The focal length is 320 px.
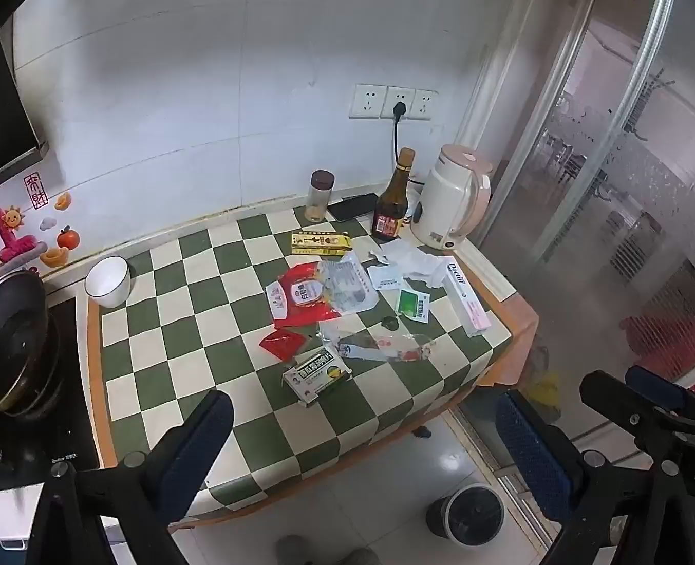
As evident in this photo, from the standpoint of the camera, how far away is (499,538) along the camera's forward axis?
2.923 ft

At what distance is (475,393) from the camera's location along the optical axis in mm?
1151

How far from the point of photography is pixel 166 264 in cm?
62.4

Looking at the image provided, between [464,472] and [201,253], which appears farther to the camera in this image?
[464,472]

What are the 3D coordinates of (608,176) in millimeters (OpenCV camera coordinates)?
(605, -261, 518)

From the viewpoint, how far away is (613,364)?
1.962 ft

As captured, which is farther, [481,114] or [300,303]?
[481,114]

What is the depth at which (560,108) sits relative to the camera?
0.559 meters

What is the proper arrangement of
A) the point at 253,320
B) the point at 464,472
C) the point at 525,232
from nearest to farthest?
the point at 253,320 → the point at 525,232 → the point at 464,472

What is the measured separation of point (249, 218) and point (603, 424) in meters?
1.153

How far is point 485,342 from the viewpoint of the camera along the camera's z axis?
62.0cm

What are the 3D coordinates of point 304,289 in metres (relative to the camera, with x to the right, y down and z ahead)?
(-0.088, 0.014, 0.639)

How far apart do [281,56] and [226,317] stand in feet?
1.724

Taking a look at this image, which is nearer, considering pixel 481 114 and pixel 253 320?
pixel 253 320

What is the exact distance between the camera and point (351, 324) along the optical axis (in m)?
0.604

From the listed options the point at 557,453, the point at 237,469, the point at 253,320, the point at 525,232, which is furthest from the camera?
the point at 525,232

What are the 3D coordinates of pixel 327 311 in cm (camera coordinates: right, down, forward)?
(-3.9, 5.6, 61.3)

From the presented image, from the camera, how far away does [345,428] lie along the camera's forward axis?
0.476 meters

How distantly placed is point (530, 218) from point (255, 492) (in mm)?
918

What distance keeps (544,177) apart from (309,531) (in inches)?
54.19

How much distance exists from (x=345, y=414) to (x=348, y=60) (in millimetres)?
708

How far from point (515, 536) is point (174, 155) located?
5.837ft

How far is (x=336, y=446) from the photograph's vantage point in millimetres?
469
